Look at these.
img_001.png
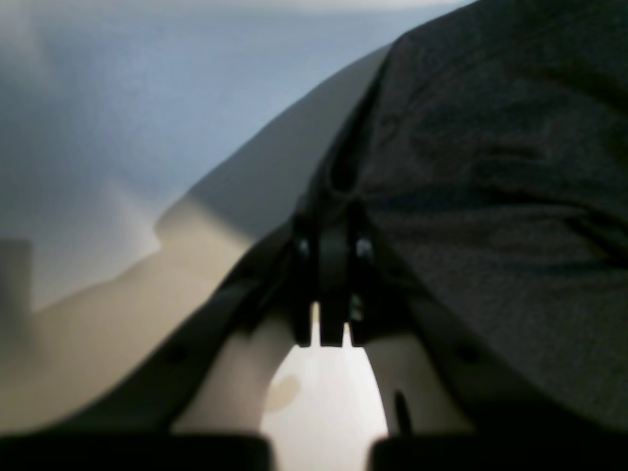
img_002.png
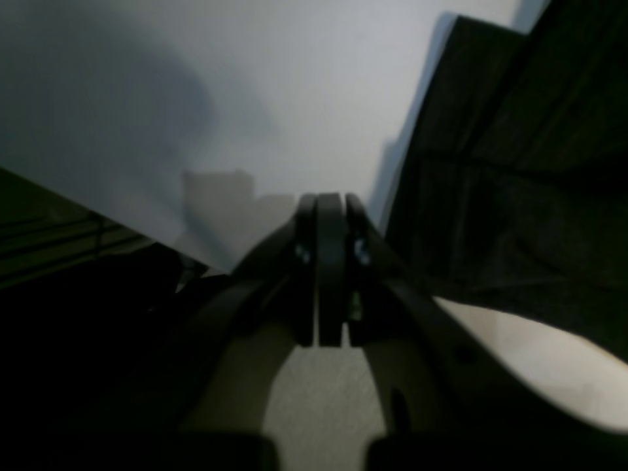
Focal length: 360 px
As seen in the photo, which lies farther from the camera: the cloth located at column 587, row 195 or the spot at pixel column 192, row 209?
The spot at pixel column 192, row 209.
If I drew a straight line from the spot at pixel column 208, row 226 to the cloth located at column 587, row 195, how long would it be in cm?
20.2 cm.
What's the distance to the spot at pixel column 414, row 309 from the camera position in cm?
6.8 cm.
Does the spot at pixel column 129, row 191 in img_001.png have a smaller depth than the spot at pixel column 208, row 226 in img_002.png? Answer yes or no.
Yes.
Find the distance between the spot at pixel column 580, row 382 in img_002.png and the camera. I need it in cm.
17.4 cm.
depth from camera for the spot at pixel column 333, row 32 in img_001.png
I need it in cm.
15.1 cm.
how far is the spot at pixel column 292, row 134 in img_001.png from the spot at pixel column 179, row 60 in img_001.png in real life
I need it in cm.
5.0 cm.
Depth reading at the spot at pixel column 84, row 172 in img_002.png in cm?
24.8 cm.
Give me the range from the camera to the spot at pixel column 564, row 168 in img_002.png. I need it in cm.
15.5 cm.
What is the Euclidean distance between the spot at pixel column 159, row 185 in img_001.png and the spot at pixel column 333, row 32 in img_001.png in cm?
9.5 cm.
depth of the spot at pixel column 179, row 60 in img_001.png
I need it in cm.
13.6 cm.
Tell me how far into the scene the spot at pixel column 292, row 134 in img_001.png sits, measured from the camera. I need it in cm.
14.6 cm.
